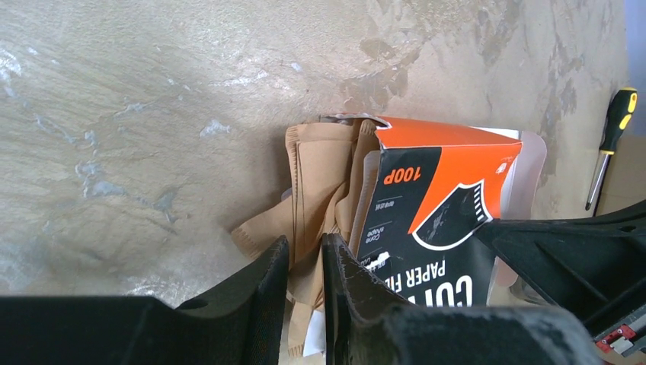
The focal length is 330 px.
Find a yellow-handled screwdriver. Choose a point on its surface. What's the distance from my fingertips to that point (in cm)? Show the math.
Where the fingertips would meet: pixel (310, 239), depth ≈ 14.8 cm
Yellow-handled screwdriver: pixel (625, 100), depth ≈ 49.7 cm
Forward = object depth - fingertip depth = 49.7 - 14.8 = 34.9 cm
Right of the fingertips ≈ 46.4 cm
Down from the fingertips ≈ -15.4 cm
Distance = sqrt(forward^2 + right^2 + down^2) = sqrt(34.9^2 + 46.4^2 + (-15.4)^2) = 60.1 cm
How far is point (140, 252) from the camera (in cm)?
13.6
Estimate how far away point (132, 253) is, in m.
0.134
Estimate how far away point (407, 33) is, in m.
0.205
